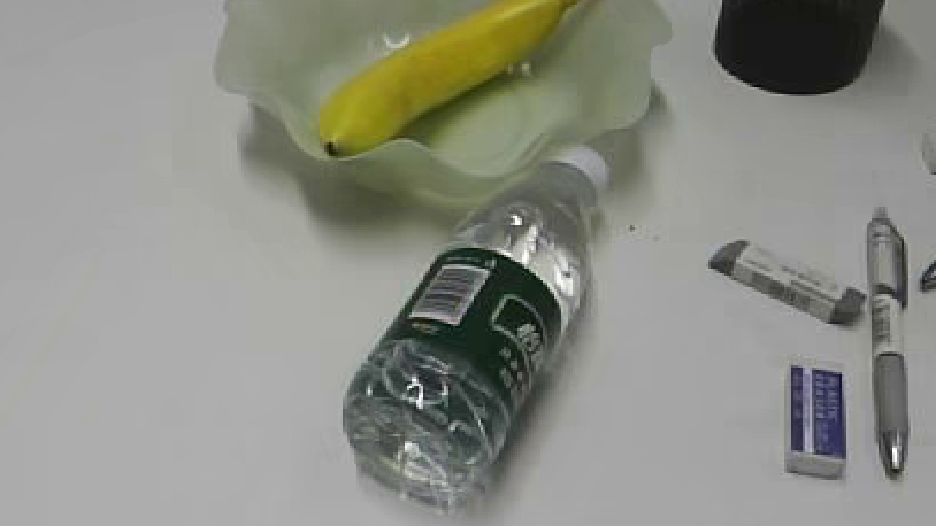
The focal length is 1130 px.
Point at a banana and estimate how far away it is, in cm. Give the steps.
Pixel: (477, 47)
Edges: (446, 28), (479, 83)
Apparent size = sqrt((479 - 446)^2 + (83 - 28)^2) = 64 px
Physical size ≈ 3.1 cm
Depth = focal length * physical size / apparent size = 1130 * 3.1 / 64 = 54.7 cm
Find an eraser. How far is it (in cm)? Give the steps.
Pixel: (815, 389)
Edges: (787, 419), (845, 419)
Apparent size = 845 - 787 = 58 px
Physical size ≈ 2.1 cm
Depth = focal length * physical size / apparent size = 1130 * 2.1 / 58 = 40.9 cm
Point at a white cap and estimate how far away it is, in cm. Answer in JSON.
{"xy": [585, 159], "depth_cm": 48.3}
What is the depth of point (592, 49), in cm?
56.2
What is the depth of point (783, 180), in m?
0.531
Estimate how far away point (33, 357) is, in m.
0.469
